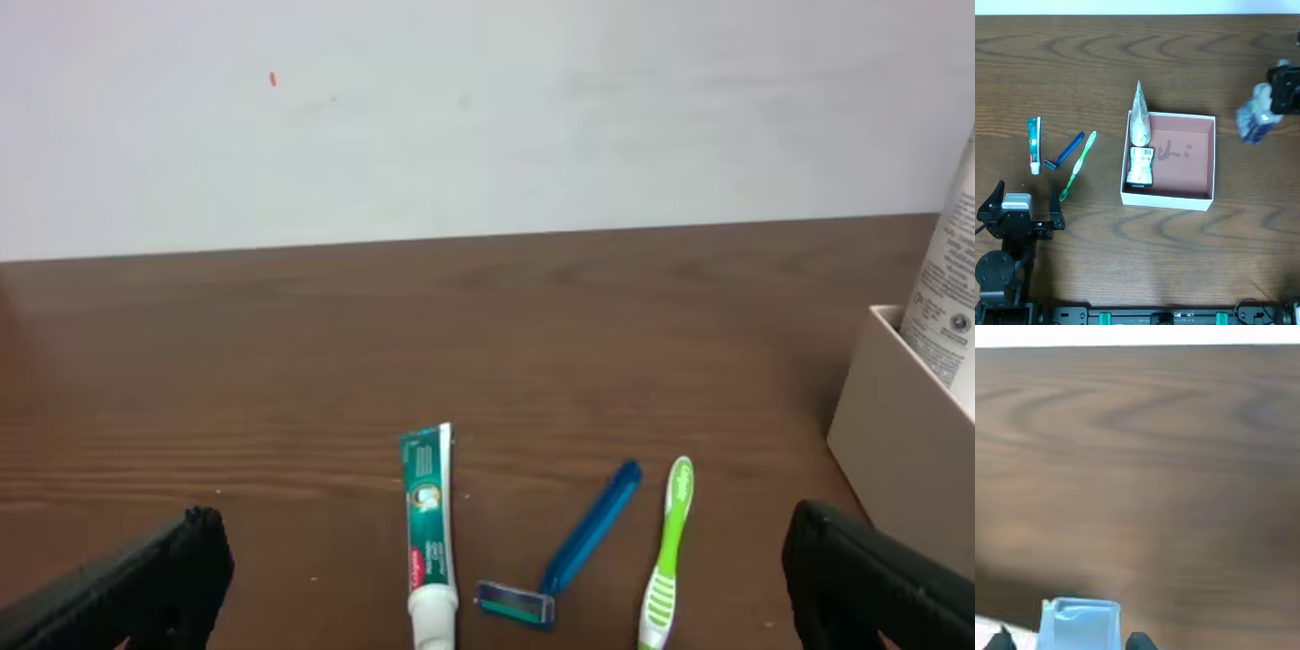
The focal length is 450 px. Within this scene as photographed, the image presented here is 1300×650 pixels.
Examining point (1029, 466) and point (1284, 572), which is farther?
point (1029, 466)

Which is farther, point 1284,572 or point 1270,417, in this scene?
point 1270,417

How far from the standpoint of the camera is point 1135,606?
0.389 metres

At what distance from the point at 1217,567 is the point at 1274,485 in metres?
0.095

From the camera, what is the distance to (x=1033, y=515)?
1.422ft

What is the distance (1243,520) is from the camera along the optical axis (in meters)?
0.419

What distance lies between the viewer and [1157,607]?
15.27 inches

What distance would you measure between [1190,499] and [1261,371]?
0.532 feet

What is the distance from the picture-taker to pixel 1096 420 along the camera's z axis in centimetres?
47.8

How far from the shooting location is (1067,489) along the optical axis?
44.4 cm

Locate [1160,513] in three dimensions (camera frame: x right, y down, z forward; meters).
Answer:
(0.020, 0.024, 0.427)

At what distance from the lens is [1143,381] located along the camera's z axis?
19.51 inches

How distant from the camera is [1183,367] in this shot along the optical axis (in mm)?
500

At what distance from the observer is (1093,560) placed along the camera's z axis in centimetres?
40.9

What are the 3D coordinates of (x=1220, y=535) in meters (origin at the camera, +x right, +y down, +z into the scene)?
(0.072, 0.043, 0.414)

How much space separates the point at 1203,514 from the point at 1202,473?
43 mm

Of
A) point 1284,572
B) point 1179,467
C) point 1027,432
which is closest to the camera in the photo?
point 1284,572

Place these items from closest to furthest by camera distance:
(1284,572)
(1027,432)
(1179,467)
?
(1284,572)
(1179,467)
(1027,432)

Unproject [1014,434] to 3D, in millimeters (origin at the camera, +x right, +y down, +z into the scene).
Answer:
(-134, -58, 478)

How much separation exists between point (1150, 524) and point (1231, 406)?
0.492ft

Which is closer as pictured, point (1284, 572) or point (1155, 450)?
point (1284, 572)

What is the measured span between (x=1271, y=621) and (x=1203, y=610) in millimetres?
53

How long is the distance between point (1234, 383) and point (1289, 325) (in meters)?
0.075
